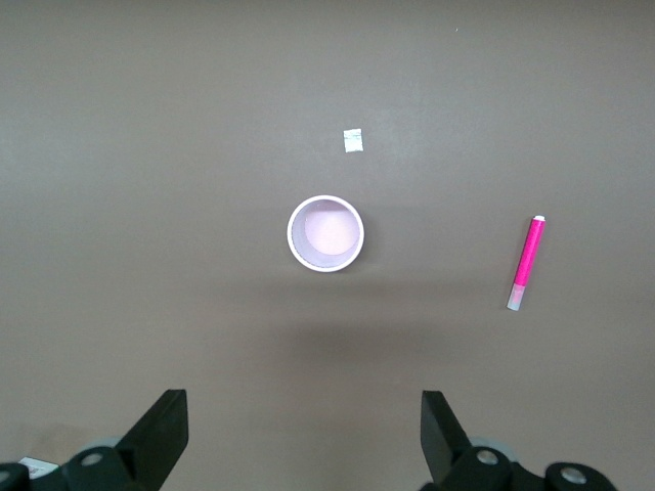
(1) Measure how far the spot at pixel (154, 131) and the spot at pixel (471, 266) are from each other. Give it in cm. Digits only.
Solution: 48.1
(2) Measure how far the spot at pixel (400, 201) and the spot at pixel (368, 126) are from each other. Give it in cm. Digits only.
Solution: 10.8
(3) Measure how far the spot at pixel (525, 213) and the spot at pixel (541, 176) are from each other. Give it in cm. Digits only.
Solution: 5.2
(4) Give me the depth of the spot at pixel (525, 213). Give it in cm. Digits only.
Solution: 52.6
(5) Camera-to-spot at pixel (147, 329) range? Give it in cm. Digits only.
Solution: 60.2
